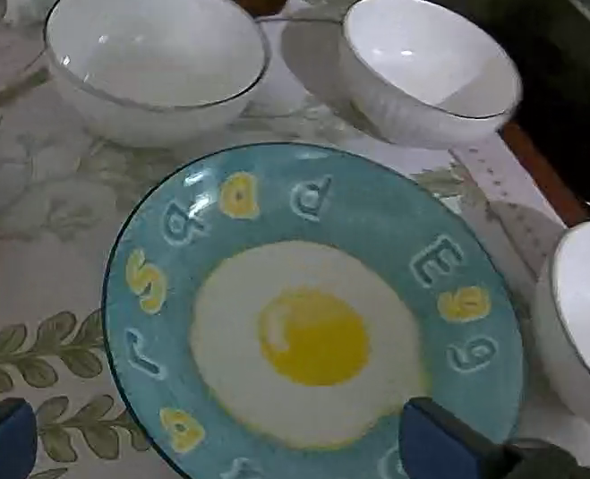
Query: what is distance of the teal fried-egg plate at [312, 340] to the camera
(Unit: inches) Round it. Number only.
Result: 13
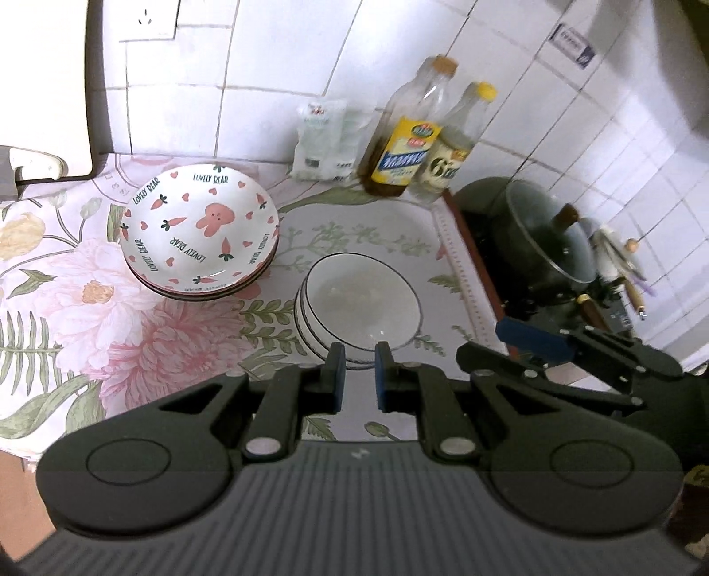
Query: what is distance of point [547, 169] to the camera
(Unit: inches) Round it. Number only.
Result: 26
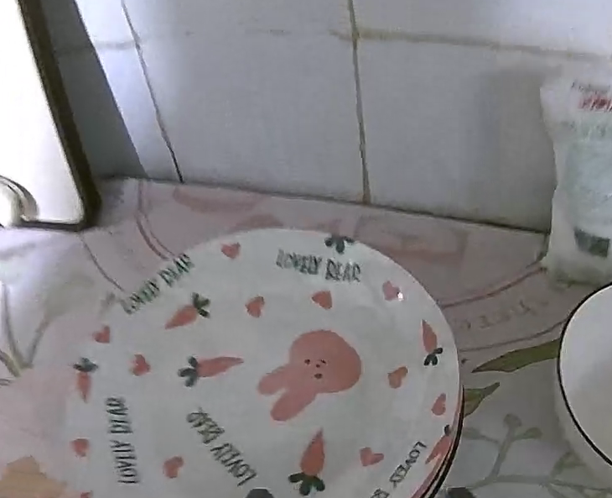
Query: what is distance of the rabbit-print plate at [265, 394] to the camera
(Unit: inches) Round it. Number only.
Result: 12
